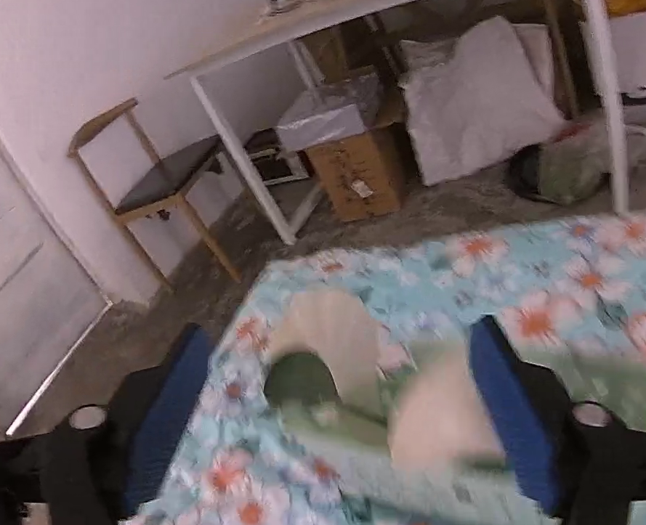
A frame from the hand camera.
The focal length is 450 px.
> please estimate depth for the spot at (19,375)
147.8 cm
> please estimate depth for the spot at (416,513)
26.6 cm
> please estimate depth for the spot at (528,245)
38.5 cm
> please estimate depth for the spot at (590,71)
132.1 cm
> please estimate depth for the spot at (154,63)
170.0 cm
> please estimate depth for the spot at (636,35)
116.5 cm
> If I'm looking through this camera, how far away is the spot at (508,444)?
8.6 cm
